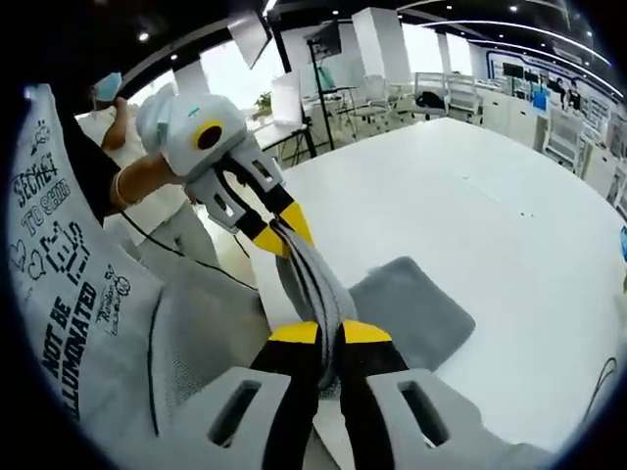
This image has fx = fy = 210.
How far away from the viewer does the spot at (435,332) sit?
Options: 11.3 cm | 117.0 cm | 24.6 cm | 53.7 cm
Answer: 24.6 cm
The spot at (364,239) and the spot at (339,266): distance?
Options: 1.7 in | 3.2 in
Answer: 3.2 in
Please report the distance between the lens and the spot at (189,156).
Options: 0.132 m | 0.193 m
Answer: 0.132 m
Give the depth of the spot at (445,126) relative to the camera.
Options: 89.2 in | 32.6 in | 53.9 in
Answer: 32.6 in
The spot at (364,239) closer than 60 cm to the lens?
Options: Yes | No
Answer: Yes
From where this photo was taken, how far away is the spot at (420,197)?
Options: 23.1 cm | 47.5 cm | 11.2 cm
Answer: 47.5 cm
